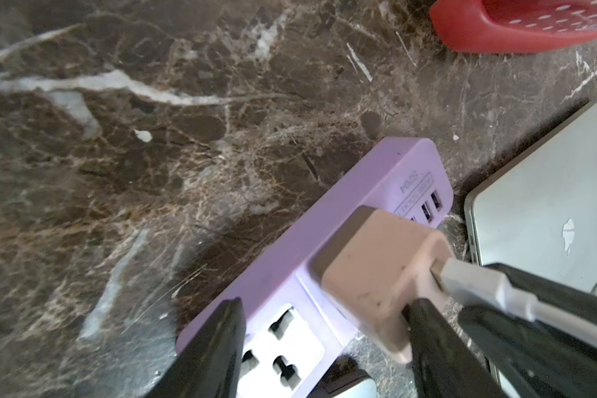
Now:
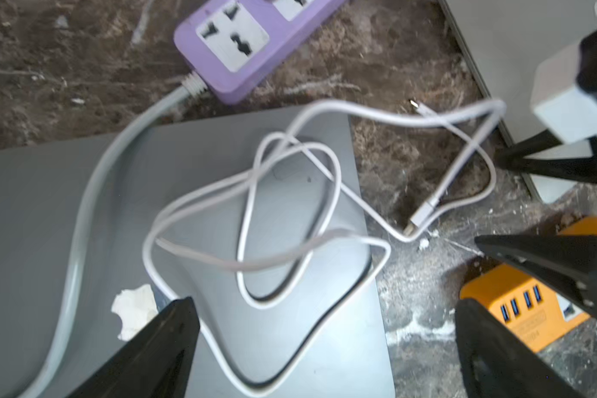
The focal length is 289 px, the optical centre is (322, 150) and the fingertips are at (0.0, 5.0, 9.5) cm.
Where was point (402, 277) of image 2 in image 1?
out of view
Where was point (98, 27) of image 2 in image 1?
[9, 321]
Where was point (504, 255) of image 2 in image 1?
out of view
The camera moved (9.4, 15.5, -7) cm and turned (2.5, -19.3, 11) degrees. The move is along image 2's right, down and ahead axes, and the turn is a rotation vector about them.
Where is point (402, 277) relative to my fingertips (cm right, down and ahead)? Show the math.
In image 1: out of view, so can't triangulate
Depth by eye ≈ 22.9 cm
Right of the camera ≈ 6.3 cm
Down from the camera ≈ 9.4 cm
Offset = (right, down, depth) − fingertips = (6.3, 9.4, 22.9) − (0.0, 5.0, 9.5) = (6.3, 4.4, 13.4) cm
Between the fingers? no
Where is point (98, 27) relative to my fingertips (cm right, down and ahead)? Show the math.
In image 1: (9, 321)
Lens distortion: small
Corrected for the turn = (9, 321) rotated by (-2.5, 19.3, -11) degrees = (192, 335)
Disparity in y = 335 − 27 = 308 px
Pixels from centre = 335 − 150 = 185 px
Depth = (focal length × move down − pixels from centre × move ahead) ÷ disparity = (289 × 15.5 − 185 × (-7)) ÷ 308 = (4479.5 − (-1295)) ÷ 308 = 5774.5 ÷ 308 = 18.7 cm
Right of the camera ≈ -14.5 cm
Down from the camera ≈ -7.5 cm
Offset = (right, down, depth) − fingertips = (-14.5, -7.5, 18.7) − (0.0, 5.0, 9.5) = (-14.5, -12.5, 9.2) cm
Between the fingers? no
